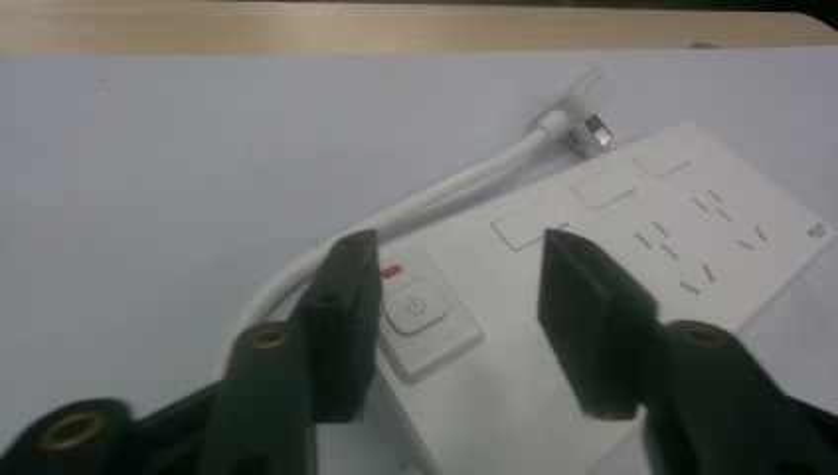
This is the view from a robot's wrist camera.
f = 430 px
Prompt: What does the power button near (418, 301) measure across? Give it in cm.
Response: Best guess: 1.4 cm.

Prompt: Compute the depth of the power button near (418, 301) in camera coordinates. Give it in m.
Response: It's 0.130 m away.

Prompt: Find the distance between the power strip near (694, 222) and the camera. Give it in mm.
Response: That's 179 mm.

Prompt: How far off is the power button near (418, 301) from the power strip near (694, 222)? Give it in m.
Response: My estimate is 0.129 m.

